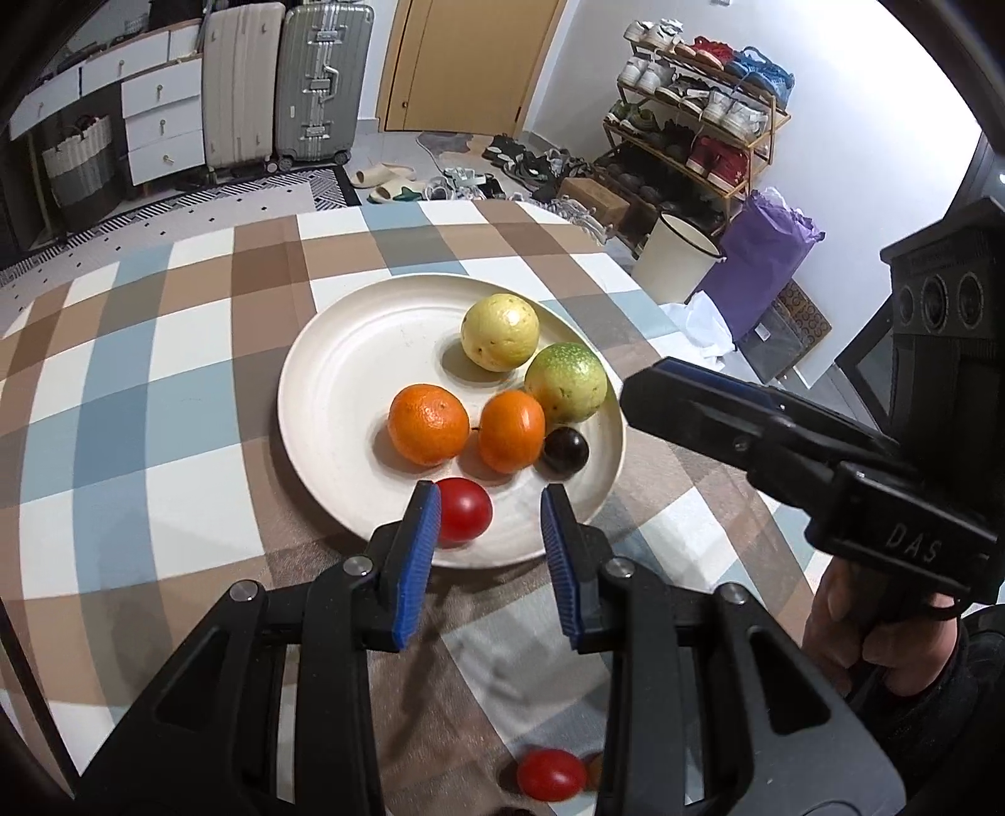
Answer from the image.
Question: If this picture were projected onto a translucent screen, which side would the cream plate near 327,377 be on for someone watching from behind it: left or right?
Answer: right

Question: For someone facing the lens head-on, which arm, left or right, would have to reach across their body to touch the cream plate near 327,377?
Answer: left

